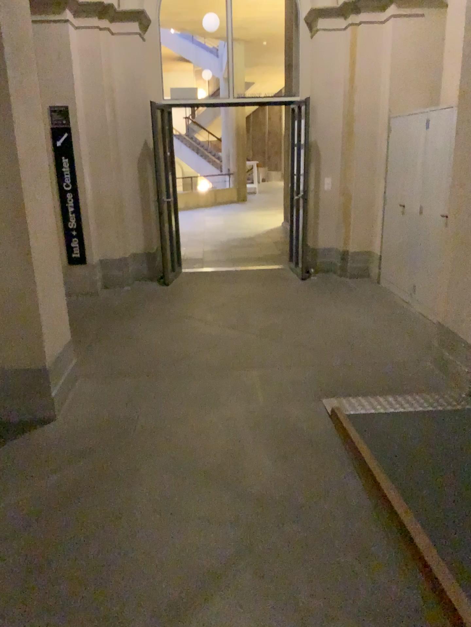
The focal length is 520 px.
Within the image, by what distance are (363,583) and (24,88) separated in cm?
289

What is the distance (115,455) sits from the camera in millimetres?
2830

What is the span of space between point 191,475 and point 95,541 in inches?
23.1

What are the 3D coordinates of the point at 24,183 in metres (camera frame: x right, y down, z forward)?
(-1.18, -0.69, 2.94)

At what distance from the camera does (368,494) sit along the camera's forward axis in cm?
238

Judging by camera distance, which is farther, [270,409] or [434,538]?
[270,409]

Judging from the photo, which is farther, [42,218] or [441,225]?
[441,225]

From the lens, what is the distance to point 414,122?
16.0 ft

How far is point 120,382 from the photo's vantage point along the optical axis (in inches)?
147

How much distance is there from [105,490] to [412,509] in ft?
4.65

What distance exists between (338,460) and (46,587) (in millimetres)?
1487

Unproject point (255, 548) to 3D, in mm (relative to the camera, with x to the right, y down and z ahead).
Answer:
(85, 995, 2146)

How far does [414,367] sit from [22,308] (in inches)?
107

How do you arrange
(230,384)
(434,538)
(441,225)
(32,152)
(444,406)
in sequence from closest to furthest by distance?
(434,538) < (32,152) < (444,406) < (230,384) < (441,225)

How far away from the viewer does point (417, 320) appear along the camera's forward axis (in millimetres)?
4801

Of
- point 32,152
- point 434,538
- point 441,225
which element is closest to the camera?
point 434,538

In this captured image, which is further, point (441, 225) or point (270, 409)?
point (441, 225)

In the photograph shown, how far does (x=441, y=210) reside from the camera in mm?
4547

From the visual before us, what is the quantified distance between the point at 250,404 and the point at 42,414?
1298 mm

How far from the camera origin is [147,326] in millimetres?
4898

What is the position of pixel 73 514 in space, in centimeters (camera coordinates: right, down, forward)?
(-73, 95, 238)

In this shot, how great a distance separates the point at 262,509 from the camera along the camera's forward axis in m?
2.38

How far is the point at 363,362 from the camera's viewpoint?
12.9ft
